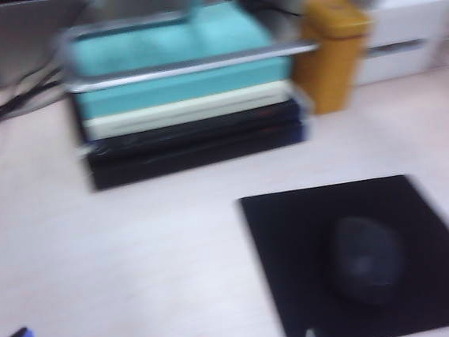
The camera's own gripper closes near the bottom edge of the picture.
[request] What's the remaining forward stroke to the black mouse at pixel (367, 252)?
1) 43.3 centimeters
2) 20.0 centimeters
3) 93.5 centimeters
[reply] 2) 20.0 centimeters
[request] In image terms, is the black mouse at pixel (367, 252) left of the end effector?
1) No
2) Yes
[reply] 1) No
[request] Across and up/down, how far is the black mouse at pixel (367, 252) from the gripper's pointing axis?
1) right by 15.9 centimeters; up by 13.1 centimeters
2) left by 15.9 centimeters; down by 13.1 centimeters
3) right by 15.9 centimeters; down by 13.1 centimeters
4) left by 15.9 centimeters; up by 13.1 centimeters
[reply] 3) right by 15.9 centimeters; down by 13.1 centimeters
